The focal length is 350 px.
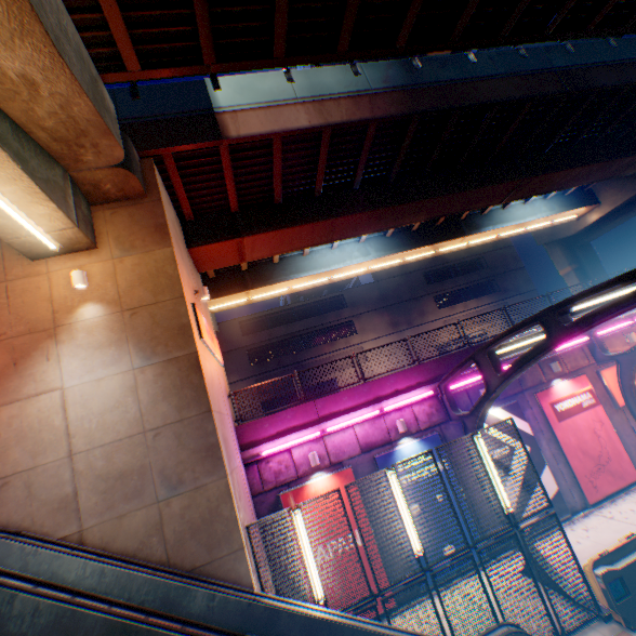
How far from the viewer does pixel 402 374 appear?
13.6m

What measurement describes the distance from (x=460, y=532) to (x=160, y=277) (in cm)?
987

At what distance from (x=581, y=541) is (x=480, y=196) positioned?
1451cm

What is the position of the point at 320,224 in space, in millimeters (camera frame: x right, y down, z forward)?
(126, -3965, 14538)

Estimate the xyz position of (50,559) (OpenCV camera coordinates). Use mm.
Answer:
(-5040, 4549, 6738)

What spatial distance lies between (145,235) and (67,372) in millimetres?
3894

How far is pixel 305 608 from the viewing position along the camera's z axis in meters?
7.22

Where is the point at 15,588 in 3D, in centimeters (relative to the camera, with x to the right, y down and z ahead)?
(-423, 379, 502)

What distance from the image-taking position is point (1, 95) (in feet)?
19.4

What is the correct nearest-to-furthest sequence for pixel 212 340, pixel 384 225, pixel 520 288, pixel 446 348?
pixel 212 340
pixel 384 225
pixel 446 348
pixel 520 288

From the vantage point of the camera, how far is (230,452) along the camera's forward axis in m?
9.51

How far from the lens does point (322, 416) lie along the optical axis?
41.9 ft

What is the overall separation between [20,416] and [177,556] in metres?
4.60

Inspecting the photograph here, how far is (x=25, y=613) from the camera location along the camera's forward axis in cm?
496

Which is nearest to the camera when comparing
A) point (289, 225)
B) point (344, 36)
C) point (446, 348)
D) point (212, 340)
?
point (344, 36)

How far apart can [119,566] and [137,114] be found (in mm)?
11783

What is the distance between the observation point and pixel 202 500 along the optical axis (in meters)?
7.77

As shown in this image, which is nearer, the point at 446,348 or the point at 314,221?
the point at 314,221

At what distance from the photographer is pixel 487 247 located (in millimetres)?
41157

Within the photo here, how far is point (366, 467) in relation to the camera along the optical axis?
12411 millimetres

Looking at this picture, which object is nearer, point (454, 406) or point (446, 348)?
point (454, 406)

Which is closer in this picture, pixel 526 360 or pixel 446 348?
pixel 526 360

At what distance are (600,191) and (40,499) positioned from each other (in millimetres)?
32978
